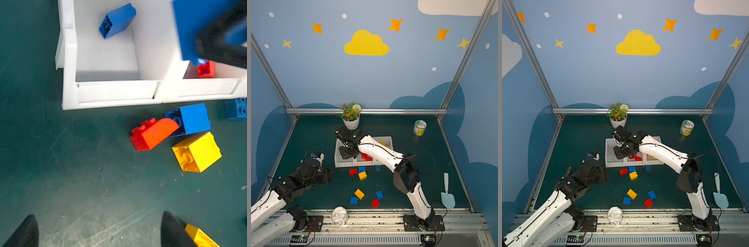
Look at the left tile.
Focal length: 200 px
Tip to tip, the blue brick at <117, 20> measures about 4.9 centimetres.
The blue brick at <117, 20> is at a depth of 23.5 centimetres.
